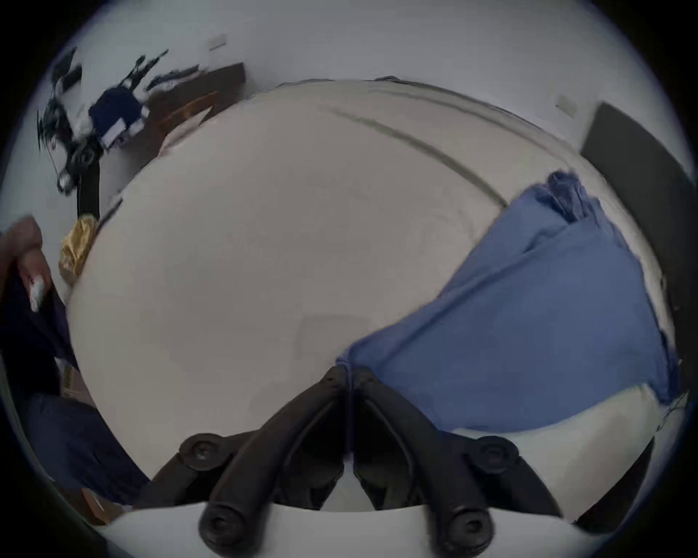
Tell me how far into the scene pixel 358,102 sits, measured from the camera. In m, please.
Estimated at 0.351 m.
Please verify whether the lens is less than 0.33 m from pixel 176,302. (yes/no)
yes
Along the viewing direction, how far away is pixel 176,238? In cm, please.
I'd say 16.8 cm.
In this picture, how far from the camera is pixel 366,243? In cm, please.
Somewhere near 15.1 cm.
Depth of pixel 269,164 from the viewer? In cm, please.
About 21.8 cm from the camera.
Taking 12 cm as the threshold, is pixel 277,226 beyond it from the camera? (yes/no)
yes
